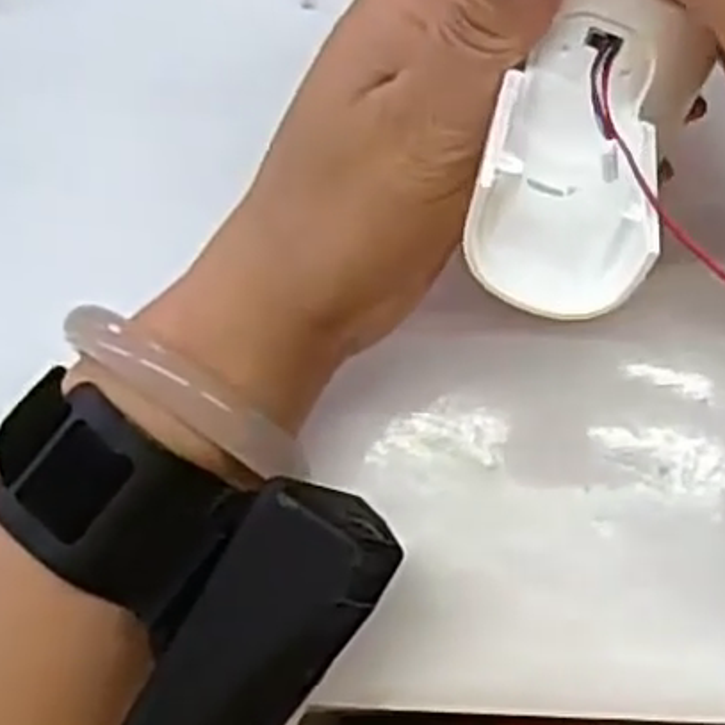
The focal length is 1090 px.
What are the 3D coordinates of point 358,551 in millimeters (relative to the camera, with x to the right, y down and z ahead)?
(0, 40, 241)

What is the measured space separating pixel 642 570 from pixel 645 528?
11 mm

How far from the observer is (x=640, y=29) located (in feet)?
0.722

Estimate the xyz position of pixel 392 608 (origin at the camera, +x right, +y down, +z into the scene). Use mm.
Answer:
(9, 64, 295)

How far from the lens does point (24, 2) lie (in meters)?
0.361

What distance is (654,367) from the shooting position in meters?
0.306

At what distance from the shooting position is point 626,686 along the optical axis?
0.289m

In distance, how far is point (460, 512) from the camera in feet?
0.987

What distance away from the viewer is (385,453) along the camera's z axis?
1.006 feet

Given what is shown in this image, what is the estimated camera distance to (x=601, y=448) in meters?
0.301

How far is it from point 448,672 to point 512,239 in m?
0.130

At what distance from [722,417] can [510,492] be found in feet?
0.207

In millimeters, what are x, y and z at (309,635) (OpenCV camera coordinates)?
(-10, 58, 245)

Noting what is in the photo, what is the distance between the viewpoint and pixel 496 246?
0.215m

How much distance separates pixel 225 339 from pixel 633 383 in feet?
0.393

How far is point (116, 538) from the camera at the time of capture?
254 mm
